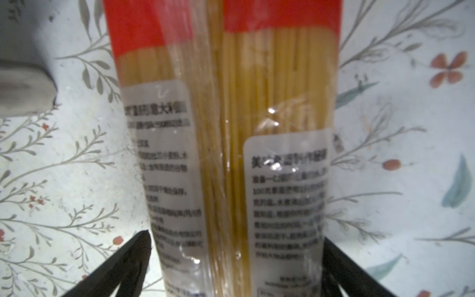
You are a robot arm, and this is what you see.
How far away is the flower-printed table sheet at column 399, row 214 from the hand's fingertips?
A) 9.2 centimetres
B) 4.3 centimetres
A
